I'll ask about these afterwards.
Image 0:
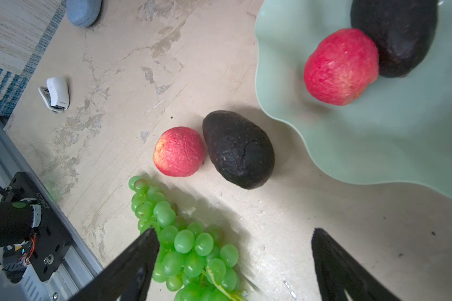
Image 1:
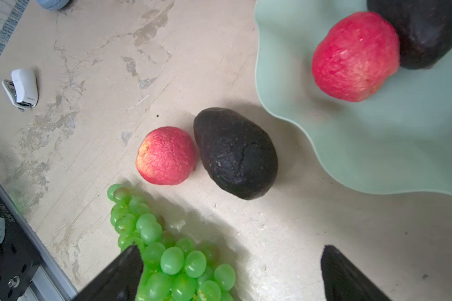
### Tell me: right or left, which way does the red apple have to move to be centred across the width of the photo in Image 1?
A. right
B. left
B

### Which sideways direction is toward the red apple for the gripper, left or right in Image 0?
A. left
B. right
B

